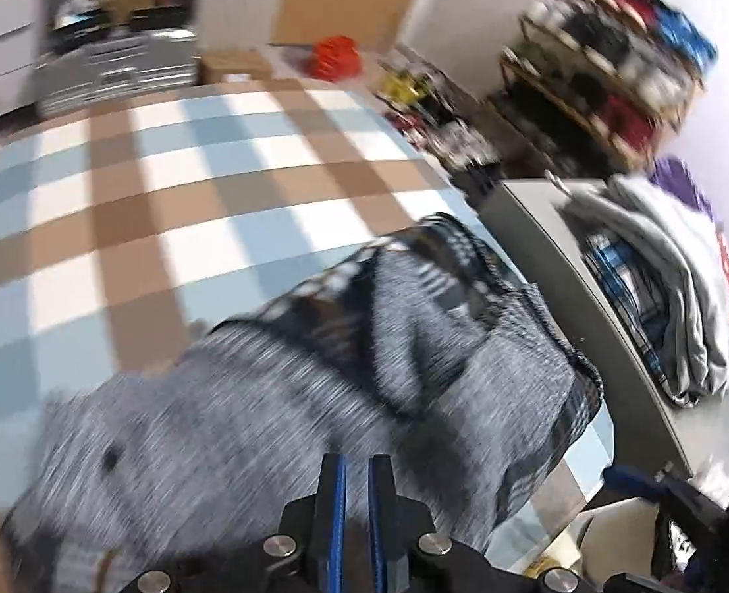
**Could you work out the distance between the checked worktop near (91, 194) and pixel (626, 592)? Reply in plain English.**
From the checked worktop near (91, 194) to pixel (626, 592) it is 48.5 cm.

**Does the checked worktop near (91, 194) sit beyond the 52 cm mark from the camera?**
no

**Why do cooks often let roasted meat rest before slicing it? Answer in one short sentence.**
Resting helps the meat hold on to its juices when it is cut.

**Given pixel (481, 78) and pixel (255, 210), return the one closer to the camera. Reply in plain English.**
Of pixel (481, 78) and pixel (255, 210), the lower depth value goes to pixel (255, 210).

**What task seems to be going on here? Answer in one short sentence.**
The gripper seems to be handling or folding a grey garment on a table.

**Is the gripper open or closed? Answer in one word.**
Open

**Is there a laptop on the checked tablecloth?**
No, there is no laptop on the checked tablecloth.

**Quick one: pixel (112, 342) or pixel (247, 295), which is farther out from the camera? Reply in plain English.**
Looking at pixel (247, 295) and pixel (112, 342), the one further back is pixel (247, 295).

